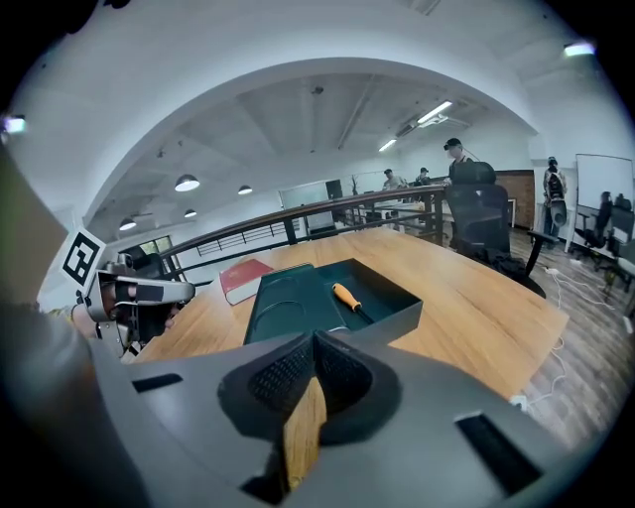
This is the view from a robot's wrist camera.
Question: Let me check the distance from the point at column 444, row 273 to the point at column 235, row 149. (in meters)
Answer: Straight-line distance, the point at column 444, row 273 to the point at column 235, row 149: 4.91 m.

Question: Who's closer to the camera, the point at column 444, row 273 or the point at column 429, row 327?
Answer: In this photo, of the point at column 444, row 273 and the point at column 429, row 327, the one closer to the camera is the point at column 429, row 327.

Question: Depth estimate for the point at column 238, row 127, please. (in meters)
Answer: Along the camera's viewing axis, the point at column 238, row 127 is 2.54 m out.

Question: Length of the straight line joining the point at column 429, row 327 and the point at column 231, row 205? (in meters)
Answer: The real-world distance between the point at column 429, row 327 and the point at column 231, row 205 is approximately 6.49 m.

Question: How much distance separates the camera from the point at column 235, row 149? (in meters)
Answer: The distance from the camera to the point at column 235, row 149 is 3.30 m.

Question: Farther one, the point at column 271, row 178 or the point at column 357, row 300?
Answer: Comparing the point at column 271, row 178 with the point at column 357, row 300, the object at greater depth is the point at column 271, row 178.

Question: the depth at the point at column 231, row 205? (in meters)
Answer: From the look of it, the point at column 231, row 205 is 5.27 m from the camera.

